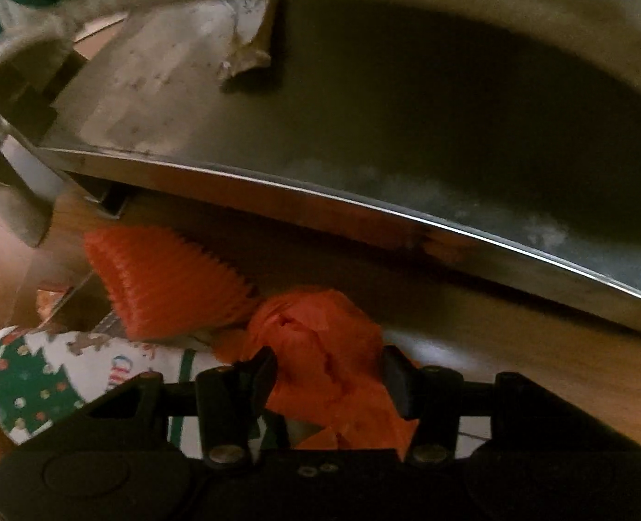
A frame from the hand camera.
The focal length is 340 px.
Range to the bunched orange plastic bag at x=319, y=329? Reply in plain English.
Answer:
Approximately 0.142 meters.
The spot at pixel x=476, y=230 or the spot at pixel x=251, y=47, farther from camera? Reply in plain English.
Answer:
The spot at pixel x=251, y=47 sits farther back.
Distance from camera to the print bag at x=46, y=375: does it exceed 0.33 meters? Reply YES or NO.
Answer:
NO
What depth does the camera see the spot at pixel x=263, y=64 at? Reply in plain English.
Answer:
That's 0.136 meters.
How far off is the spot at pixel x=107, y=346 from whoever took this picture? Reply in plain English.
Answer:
That's 0.167 meters.
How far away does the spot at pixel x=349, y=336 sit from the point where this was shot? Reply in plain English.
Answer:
0.143 meters, roughly.
